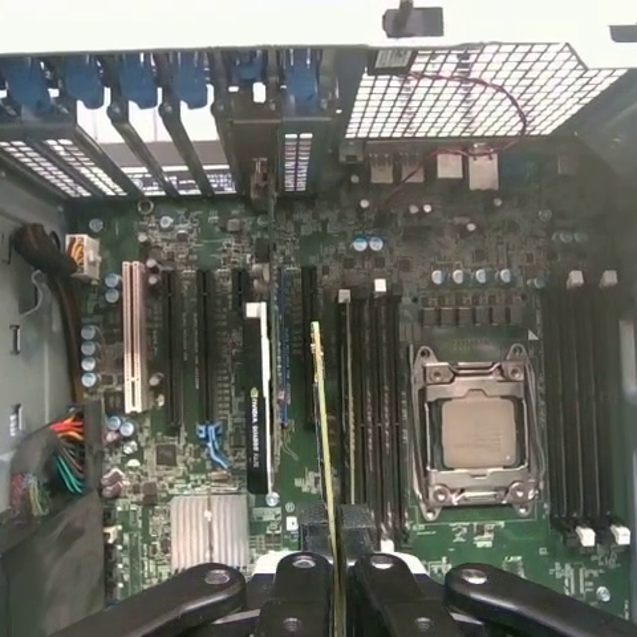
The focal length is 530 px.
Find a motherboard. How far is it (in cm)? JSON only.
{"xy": [431, 279], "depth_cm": 30.8}
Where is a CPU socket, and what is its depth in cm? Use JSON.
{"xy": [477, 441], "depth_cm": 30.6}
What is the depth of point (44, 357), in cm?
27.9
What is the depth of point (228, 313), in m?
0.311
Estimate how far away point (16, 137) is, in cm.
21.4
